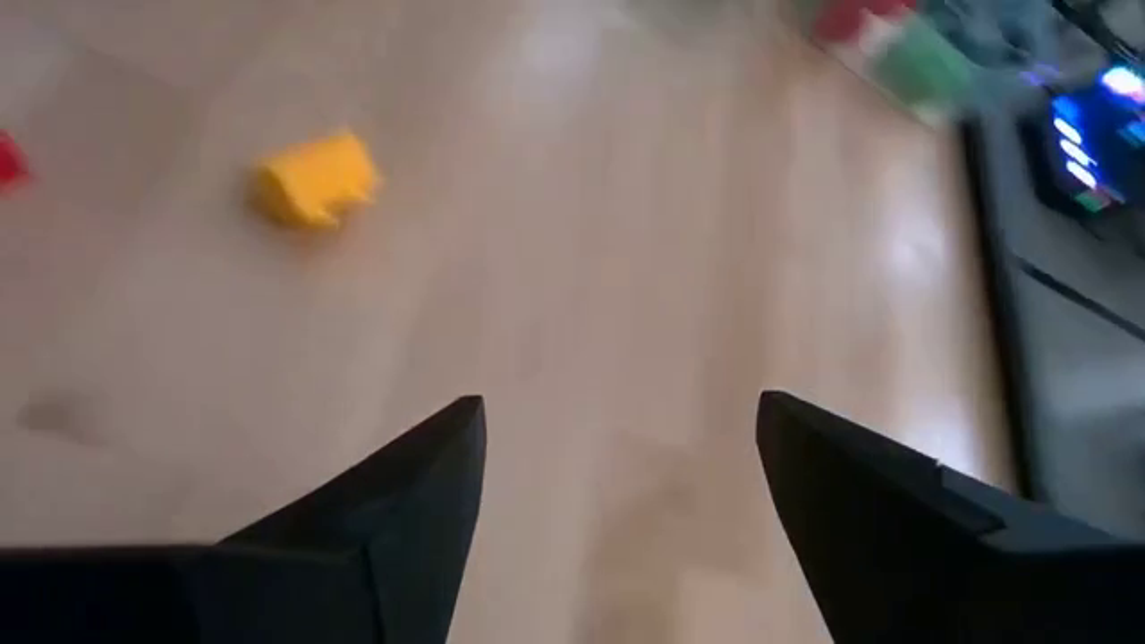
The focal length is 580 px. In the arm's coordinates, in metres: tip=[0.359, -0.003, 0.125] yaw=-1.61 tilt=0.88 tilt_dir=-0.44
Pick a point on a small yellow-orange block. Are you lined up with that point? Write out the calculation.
Small yellow-orange block: at (319, 177)
Spot straight below the gripper: (445, 501)
Offset right in the image ≈ -0.063 m
Offset up in the image ≈ 0.100 m
Image right, in the arm's axes = (cos(yaw), sin(yaw)) = (cos(-1.61), sin(-1.61)) = (-0.039, -0.999)
Image up, in the arm's axes = (-sin(yaw), cos(yaw)) = (0.999, -0.039)
Move = offset right * image right + offset up * image up = -0.063 * (-0.039, -0.999) + 0.100 * (0.999, -0.039) = (0.102, 0.059) m
Target = tip + move = (0.359, -0.003) + (0.102, 0.059) = (0.461, 0.056) m
Distance to move = sqrt(0.102^2 + 0.059^2) = 0.118 m
Lined up (within 0.02 m)? 0.118 >= 0.02, so no
